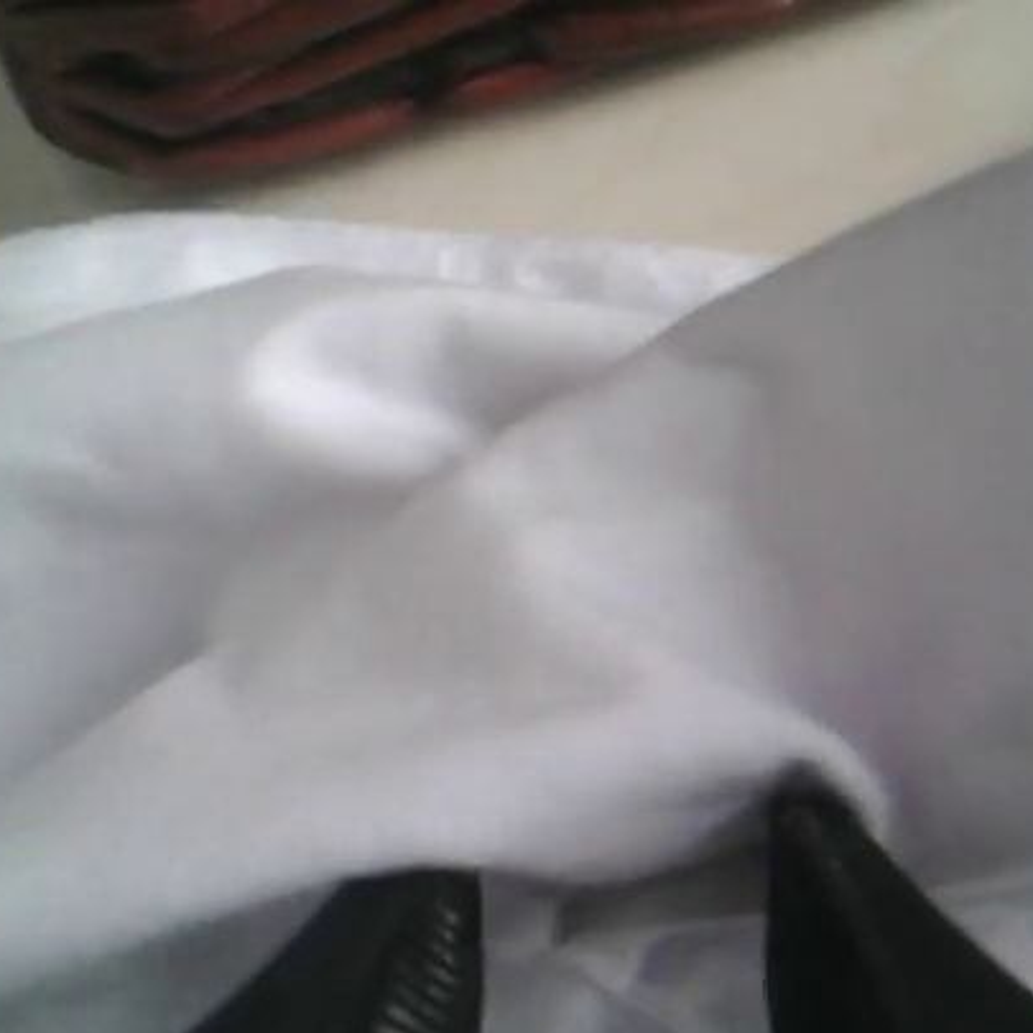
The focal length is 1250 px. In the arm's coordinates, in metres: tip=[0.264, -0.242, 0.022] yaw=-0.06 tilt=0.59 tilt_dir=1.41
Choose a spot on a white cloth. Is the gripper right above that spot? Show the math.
White cloth: at (256, 562)
Spot straight below the gripper: (622, 887)
Gap right in the image ≈ -0.043 m
Gap up in the image ≈ 0.037 m
Image right, in the arm's axes = (cos(yaw), sin(yaw)) = (cos(-0.06), sin(-0.06)) = (0.998, -0.060)
Image up, in the arm's axes = (-sin(yaw), cos(yaw)) = (0.060, 0.998)
Move = gap right × image right + gap up × image up = -0.043 × (0.998, -0.060) + 0.037 × (0.060, 0.998) = (-0.041, 0.040) m
Target = tip + move = (0.264, -0.242) + (-0.041, 0.040) = (0.223, -0.202) m
Length of the move = √((-0.041)² + 0.040²) = 0.057 m
Lined up (within 0.02 m)? 0.057 ≥ 0.02, so no
